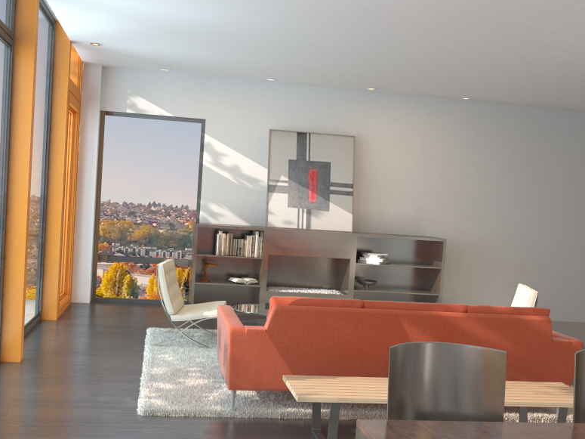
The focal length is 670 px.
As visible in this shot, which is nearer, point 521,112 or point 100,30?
point 100,30

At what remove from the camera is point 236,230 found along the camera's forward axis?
29.9 ft

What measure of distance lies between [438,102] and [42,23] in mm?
5525

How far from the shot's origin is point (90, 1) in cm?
585

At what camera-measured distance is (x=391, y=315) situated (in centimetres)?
462

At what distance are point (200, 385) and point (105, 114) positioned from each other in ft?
16.3

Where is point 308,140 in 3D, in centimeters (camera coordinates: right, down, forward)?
(22, -109, 927)

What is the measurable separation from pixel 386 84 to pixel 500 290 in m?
3.57

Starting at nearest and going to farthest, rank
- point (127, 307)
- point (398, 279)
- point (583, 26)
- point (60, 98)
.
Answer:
point (583, 26)
point (60, 98)
point (127, 307)
point (398, 279)

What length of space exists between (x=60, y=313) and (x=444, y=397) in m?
6.10

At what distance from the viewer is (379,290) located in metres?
9.09

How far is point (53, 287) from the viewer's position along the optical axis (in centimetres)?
745

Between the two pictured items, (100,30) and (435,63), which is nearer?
(100,30)

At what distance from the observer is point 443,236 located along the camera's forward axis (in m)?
9.86

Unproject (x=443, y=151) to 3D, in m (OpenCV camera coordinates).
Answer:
(2.17, -0.98, 9.82)

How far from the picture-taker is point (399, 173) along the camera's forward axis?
9.70 m

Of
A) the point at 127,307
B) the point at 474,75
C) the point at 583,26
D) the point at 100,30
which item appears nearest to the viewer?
the point at 583,26

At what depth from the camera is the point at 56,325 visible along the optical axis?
283 inches

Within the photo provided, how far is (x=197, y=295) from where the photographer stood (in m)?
9.04

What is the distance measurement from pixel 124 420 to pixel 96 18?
13.0 ft

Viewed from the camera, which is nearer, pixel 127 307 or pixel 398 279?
pixel 127 307

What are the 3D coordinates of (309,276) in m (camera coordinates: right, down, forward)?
(0.23, 0.76, 8.81)

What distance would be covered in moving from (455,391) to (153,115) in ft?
23.5
